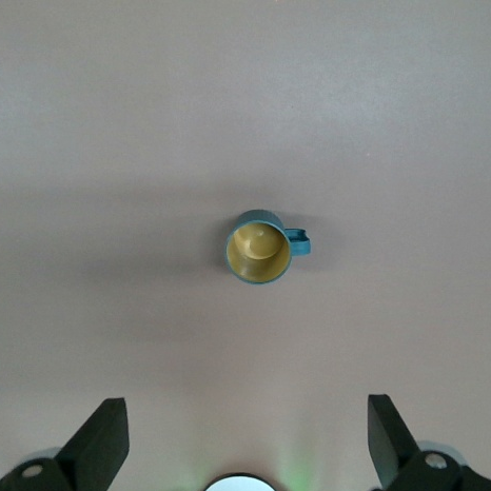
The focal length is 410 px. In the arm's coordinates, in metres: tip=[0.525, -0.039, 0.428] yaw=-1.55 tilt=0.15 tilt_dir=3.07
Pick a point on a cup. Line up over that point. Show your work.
Cup: pixel (259, 250)
Going straight down, the gripper lands at: (267, 224)
Gap right in the picture: about -0.014 m
Gap up in the picture: about -0.048 m
Picture right, in the arm's axes = (cos(yaw), sin(yaw)) = (cos(-1.55), sin(-1.55)) = (0.021, -1.000)
Picture up, in the arm's axes = (-sin(yaw), cos(yaw)) = (1.000, 0.021)
Move = gap right * picture right + gap up * picture up = -0.014 * (0.021, -1.000) + (-0.048) * (1.000, 0.021) = (-0.048, 0.013) m
New position = tip + move = (0.525, -0.039) + (-0.048, 0.013) = (0.477, -0.026) m
Length of the move = sqrt((-0.048)^2 + 0.013^2) = 0.050 m
Lined up already (within 0.02 m)? 0.050 >= 0.02, so no
